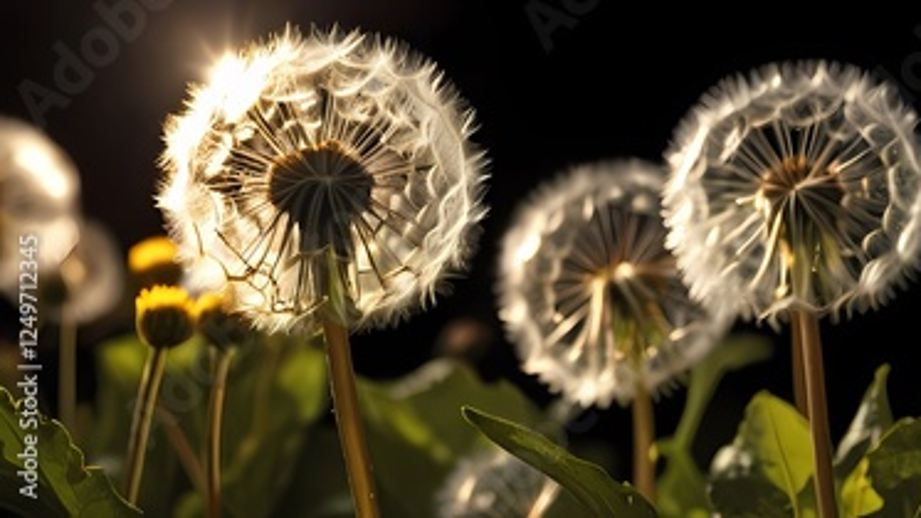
Q1. width of the white dandelion seed head at (322, 178), in inches? Number only.
A1. 1.7

Q2. Judging by the image, how wide do you think the green dandelion stem at (144, 420) is, in inches? Number only.
A2. 0.1

Q3. How much distance separates the camera from the green dandelion stem at (144, 420), in inches? Number only.
A3. 17.5

Q4. Checking: how far is the green dandelion stem at (144, 420) from the white dandelion seed head at (322, 178), in inches? Number only.
A4. 2.1

Q5. depth from camera for the white dandelion seed head at (322, 178)
[inches] Number only.
A5. 16.3

